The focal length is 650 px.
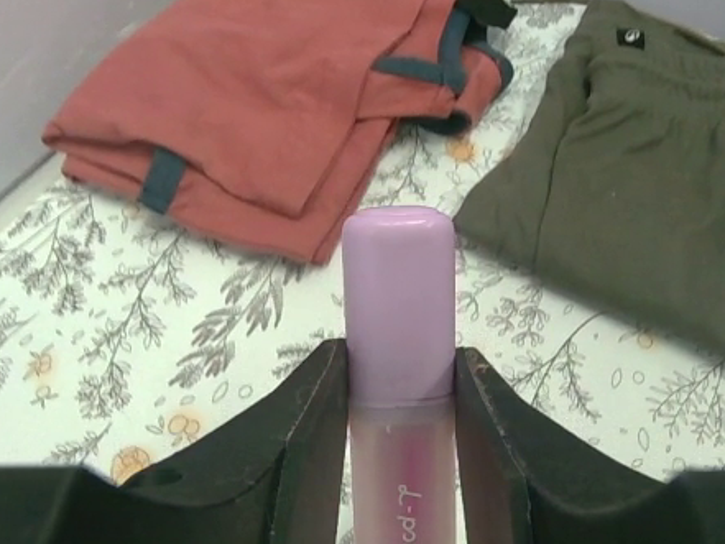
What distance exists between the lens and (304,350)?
31.3 cm

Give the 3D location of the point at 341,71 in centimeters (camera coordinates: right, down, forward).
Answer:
(-1.2, -11.7, 38.0)

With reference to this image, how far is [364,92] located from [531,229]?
0.417 ft

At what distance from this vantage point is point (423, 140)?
0.397 m

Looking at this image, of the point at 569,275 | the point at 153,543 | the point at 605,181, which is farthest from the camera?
the point at 605,181

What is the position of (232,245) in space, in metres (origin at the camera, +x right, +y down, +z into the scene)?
(-0.068, -0.014, 0.348)

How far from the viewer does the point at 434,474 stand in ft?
0.458

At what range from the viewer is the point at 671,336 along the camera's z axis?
12.67 inches

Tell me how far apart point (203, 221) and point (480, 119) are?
0.187m

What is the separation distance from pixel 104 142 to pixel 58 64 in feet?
0.254

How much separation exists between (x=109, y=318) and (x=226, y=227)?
7.2cm

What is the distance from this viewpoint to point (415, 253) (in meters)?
0.132

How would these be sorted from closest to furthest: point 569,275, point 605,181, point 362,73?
1. point 569,275
2. point 605,181
3. point 362,73

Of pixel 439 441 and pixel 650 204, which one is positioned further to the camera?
pixel 650 204

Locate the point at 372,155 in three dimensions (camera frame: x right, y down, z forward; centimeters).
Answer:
(0.6, -6.6, 36.8)

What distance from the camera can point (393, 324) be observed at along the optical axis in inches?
5.26

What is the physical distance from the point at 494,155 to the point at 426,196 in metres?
0.056

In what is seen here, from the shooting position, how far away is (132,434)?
0.946ft

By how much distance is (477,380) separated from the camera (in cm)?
11.5

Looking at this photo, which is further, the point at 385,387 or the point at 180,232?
the point at 180,232

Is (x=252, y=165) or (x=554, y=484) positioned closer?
(x=554, y=484)

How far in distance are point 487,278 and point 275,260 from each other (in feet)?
0.369

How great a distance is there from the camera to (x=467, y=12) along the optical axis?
427 millimetres
